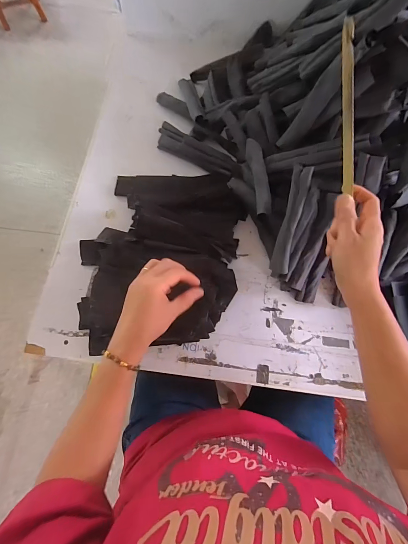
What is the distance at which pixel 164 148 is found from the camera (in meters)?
0.646

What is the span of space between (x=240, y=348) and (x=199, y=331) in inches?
3.83

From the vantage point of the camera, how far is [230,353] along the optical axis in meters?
0.521

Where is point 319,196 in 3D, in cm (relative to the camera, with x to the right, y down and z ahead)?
(21.0, -13.8, 51.0)

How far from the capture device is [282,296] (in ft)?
1.822

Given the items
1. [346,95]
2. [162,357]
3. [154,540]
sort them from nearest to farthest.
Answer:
[154,540]
[346,95]
[162,357]

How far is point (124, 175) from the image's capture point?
627 millimetres

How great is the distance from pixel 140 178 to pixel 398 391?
1.935 feet

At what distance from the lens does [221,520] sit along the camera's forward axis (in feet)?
0.751

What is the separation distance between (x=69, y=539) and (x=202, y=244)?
428mm

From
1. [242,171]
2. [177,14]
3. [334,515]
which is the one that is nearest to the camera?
[334,515]

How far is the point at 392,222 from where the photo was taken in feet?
1.777

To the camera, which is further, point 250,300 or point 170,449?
point 250,300

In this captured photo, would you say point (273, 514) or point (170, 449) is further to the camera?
point (170, 449)

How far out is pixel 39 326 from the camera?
1.703 ft

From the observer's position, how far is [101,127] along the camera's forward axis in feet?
2.164

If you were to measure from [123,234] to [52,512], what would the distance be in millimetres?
425

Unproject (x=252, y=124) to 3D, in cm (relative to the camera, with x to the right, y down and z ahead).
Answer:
(10.2, -31.1, 59.4)

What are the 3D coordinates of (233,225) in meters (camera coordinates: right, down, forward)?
(0.062, -0.096, 0.582)

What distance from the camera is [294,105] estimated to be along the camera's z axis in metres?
0.542

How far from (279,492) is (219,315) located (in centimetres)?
28.9

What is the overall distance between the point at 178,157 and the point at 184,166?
0.092 feet
